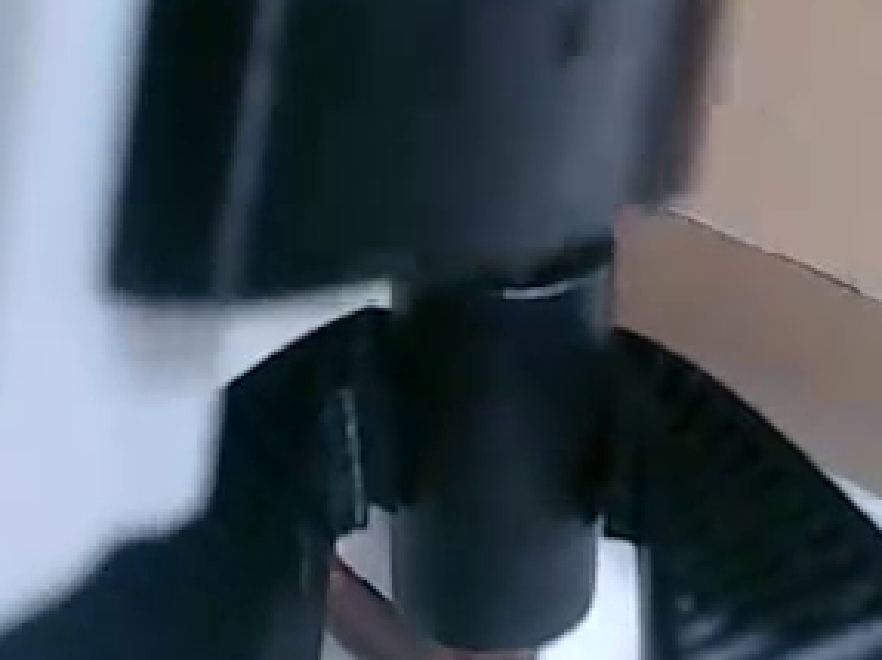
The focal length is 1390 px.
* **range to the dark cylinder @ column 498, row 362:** 11.9 cm
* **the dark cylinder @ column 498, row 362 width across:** 1.9 cm
